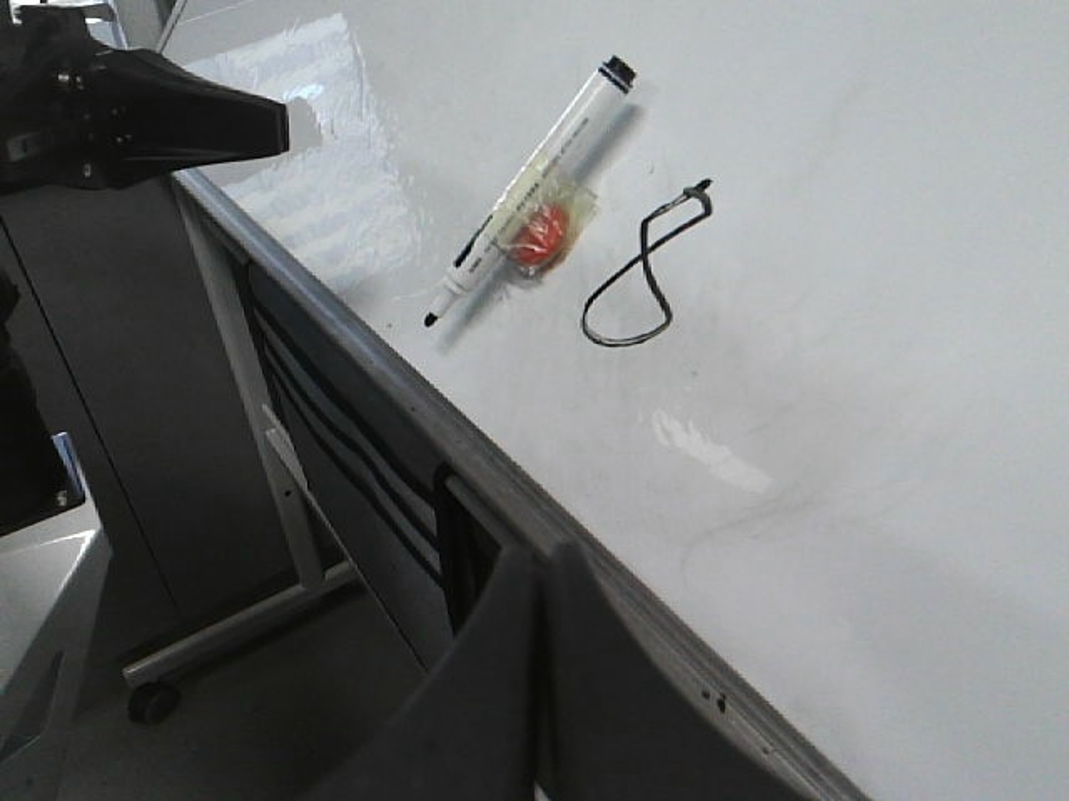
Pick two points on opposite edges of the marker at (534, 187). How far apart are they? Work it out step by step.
Real span ≈ 14.6 cm
Opposite edges: (430, 326), (627, 65)
Span in pixels = √((627 - 430)² + (326 - 65)²) = 327 px
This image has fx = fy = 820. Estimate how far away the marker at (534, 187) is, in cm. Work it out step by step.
Distance = focal length · real span / span in pixels = 820 · 14.6 / 327 = 36.6 cm
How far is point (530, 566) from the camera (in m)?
0.101
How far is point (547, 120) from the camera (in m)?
0.374
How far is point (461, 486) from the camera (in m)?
0.350
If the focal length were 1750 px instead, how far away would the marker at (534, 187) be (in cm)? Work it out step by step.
Distance = focal length · real span / span in pixels = 1750 · 14.6 / 327 = 78.1 cm
